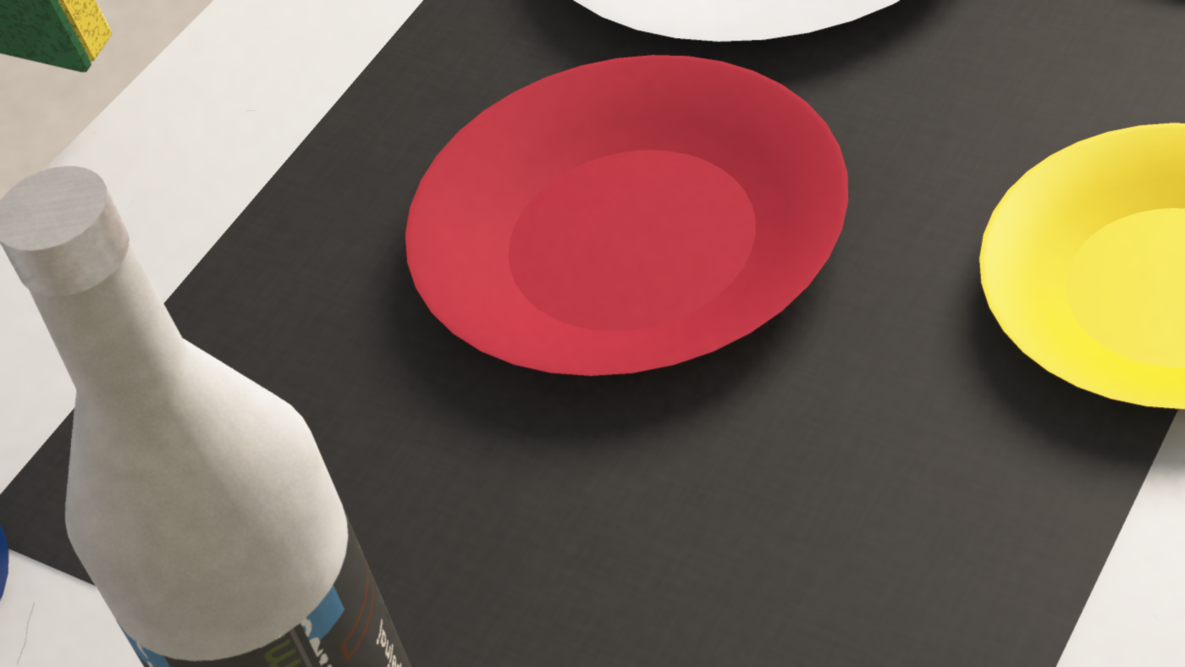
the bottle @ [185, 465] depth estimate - 57.3 centimetres
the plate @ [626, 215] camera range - 91.6 centimetres
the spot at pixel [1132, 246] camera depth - 85.4 centimetres
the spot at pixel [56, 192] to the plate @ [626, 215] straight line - 41.4 centimetres
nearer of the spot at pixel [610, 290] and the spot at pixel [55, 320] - The spot at pixel [55, 320]
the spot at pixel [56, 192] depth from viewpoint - 53.1 centimetres
